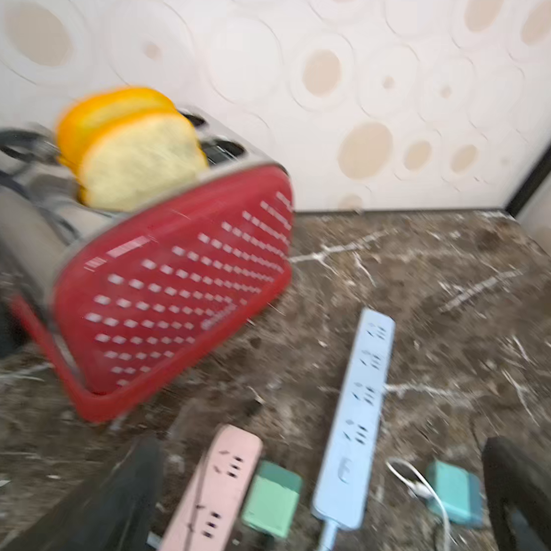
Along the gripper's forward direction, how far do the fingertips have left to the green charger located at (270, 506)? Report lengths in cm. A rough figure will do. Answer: approximately 11 cm
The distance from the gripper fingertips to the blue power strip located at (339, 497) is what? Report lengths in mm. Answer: approximately 252 mm
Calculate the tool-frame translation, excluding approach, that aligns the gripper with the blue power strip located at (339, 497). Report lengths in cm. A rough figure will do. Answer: right: 2 cm; down: 22 cm
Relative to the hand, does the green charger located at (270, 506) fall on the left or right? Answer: left
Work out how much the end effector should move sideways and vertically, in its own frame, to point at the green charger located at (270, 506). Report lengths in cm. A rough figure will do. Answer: left: 4 cm; down: 21 cm
